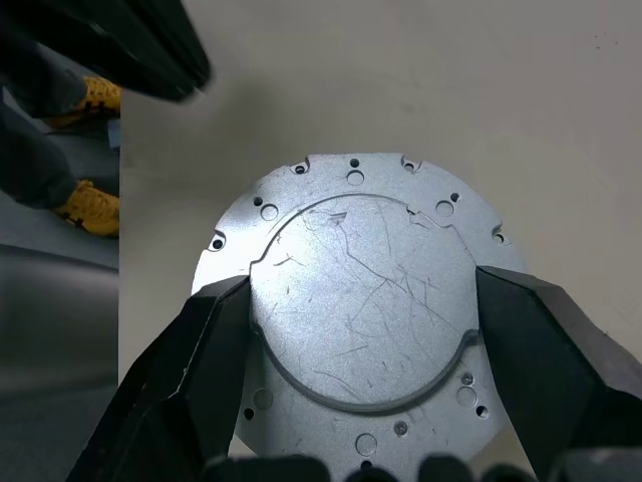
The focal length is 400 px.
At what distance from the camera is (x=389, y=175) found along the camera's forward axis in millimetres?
106

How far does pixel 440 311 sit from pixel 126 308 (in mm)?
103

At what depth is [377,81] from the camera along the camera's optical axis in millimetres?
158

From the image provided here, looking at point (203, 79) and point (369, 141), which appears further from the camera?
point (369, 141)

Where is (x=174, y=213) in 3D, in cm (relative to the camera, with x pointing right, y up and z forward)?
(-5.1, 0.9, 14.3)

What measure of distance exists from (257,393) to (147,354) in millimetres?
32

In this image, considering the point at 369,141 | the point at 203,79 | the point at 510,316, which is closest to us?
the point at 510,316

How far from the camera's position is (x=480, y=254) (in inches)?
3.86

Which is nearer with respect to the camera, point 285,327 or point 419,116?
point 285,327

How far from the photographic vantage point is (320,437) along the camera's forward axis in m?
0.085

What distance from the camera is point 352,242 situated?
3.92 inches

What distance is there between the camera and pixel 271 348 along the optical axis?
0.092 m

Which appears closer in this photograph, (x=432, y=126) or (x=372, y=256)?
(x=372, y=256)

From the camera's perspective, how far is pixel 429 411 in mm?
87

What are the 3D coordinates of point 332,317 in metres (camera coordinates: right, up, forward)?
(0.004, -0.019, 0.093)

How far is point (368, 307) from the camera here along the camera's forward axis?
3.68 inches

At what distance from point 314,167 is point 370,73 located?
2.85 inches

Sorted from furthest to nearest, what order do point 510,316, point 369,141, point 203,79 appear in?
point 369,141
point 203,79
point 510,316

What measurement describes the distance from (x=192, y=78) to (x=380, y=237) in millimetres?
65

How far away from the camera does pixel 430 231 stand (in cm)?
10.0

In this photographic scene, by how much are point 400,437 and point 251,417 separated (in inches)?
1.32

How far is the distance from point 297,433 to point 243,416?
1.3cm

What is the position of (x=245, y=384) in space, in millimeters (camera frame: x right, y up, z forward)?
(-16, -34, 91)
